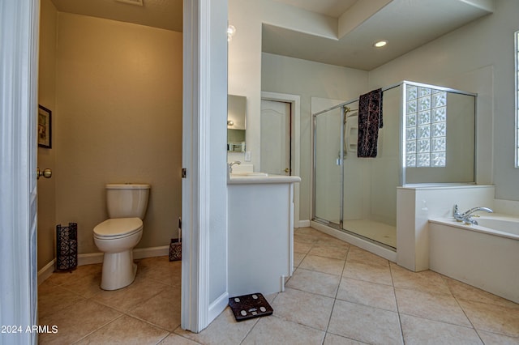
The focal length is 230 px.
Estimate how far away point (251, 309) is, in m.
1.453
